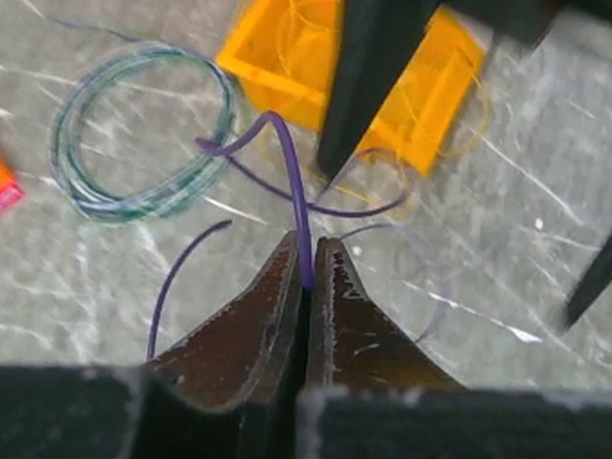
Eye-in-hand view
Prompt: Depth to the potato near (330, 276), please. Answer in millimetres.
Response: This photo doesn't show any potato.

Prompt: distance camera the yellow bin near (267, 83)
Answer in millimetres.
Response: 529mm.

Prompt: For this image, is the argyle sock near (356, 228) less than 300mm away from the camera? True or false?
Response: I can't find the argyle sock in this picture.

